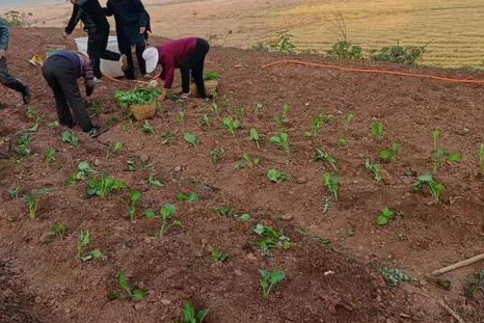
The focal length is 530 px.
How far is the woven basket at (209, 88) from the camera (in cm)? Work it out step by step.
Edges: (191, 87), (218, 87)
Real size ≈ 36.9 cm
Apparent size = 218 - 191 = 27 px
Depth = focal length * real size / apparent size = 530 * 36.9 / 27 = 724.3 cm
